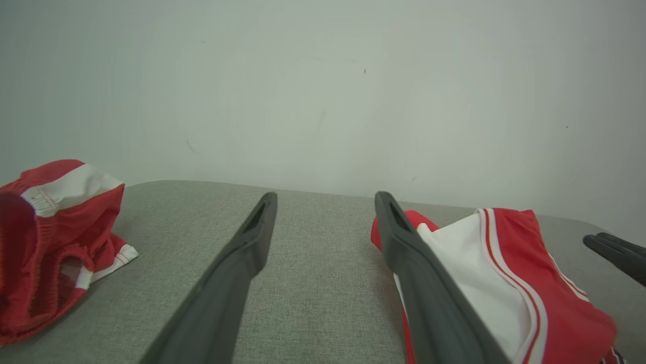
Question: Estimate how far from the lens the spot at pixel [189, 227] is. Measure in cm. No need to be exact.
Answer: 31

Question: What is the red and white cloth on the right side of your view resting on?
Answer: It is resting on the grey surface.

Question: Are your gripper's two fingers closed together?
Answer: No, there is an open gap between the two fingers.

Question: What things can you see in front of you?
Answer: I can see two red and white cloth items, a grey surface, a pale wall, my two gripper fingers and part of a dark object at the right edge.

